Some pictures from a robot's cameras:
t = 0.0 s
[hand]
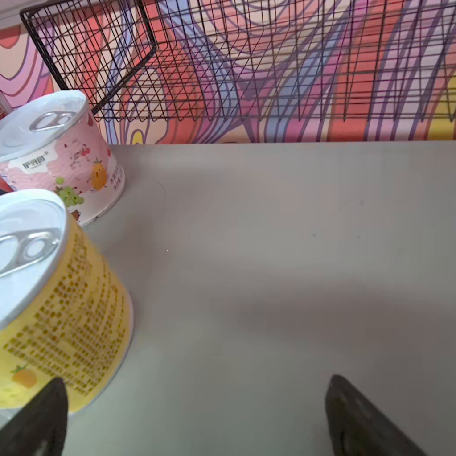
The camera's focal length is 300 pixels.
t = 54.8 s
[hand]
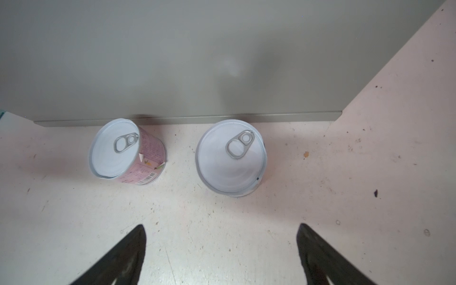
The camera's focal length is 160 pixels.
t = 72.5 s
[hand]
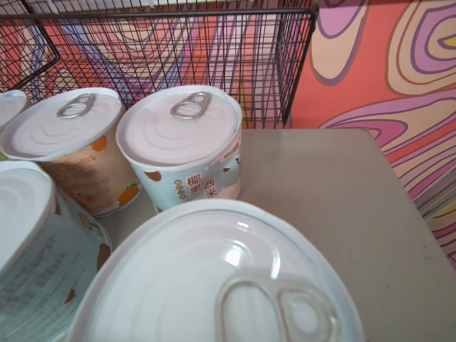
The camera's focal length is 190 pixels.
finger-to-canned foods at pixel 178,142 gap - 6.9 centimeters
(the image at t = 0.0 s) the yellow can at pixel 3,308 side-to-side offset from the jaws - left 5.7 centimeters
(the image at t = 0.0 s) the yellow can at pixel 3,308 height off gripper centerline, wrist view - up 2.3 centimeters
